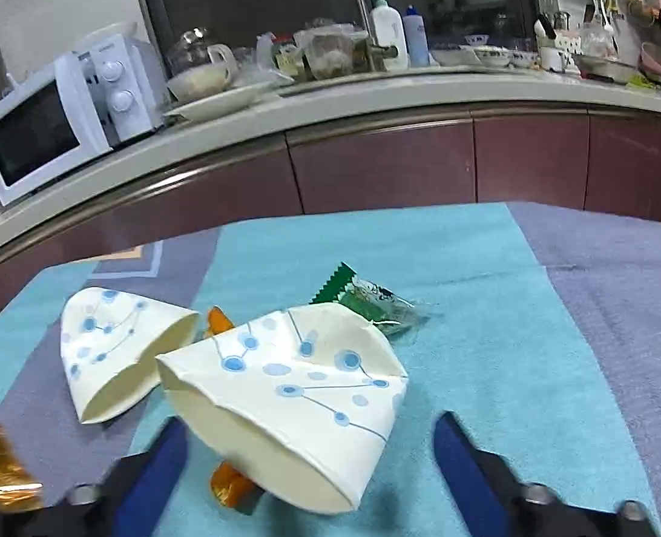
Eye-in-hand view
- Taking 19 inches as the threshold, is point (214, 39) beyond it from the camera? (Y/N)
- Y
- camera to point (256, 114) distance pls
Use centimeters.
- 54.3 centimeters
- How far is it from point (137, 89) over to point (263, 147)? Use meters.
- 0.357 meters
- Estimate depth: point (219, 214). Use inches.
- 23.5 inches
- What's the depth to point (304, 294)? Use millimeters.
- 243 millimeters
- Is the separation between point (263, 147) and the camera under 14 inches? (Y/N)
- N
